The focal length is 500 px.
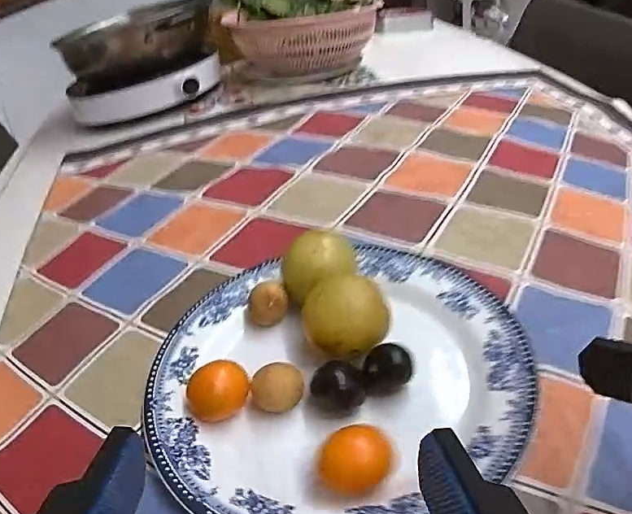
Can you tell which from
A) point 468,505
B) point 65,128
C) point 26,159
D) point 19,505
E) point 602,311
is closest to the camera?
point 468,505

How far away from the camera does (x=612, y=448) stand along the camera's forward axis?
0.706 feet

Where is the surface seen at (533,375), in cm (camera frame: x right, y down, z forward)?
(11.7, 6.0, 24.4)

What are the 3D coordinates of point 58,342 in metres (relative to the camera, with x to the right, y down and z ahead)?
(-0.186, 0.059, 0.324)

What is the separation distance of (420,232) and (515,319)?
0.122 metres

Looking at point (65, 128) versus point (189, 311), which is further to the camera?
point (65, 128)

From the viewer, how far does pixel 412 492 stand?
0.206 metres

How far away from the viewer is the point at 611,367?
0.130m

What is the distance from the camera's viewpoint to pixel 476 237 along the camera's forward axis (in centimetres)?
36.9

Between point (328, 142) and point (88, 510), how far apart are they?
0.484 m

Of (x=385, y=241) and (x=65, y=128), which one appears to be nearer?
(x=385, y=241)

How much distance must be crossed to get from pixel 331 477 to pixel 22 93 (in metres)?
1.923

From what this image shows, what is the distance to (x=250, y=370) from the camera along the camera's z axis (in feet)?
0.924

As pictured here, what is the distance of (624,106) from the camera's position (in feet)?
1.882

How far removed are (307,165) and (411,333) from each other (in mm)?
247

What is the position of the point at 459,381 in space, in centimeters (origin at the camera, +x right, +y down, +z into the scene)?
(7.9, 6.6, 26.0)

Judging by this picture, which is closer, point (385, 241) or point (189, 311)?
point (189, 311)

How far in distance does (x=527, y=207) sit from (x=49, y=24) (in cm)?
178.2

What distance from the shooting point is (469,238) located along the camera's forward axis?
14.50 inches

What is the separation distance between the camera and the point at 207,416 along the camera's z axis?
0.809ft

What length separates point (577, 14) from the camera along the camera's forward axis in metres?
0.714

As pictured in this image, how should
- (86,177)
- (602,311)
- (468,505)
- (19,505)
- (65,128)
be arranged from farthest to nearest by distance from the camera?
(65,128)
(86,177)
(602,311)
(19,505)
(468,505)

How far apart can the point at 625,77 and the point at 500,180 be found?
1.366 feet
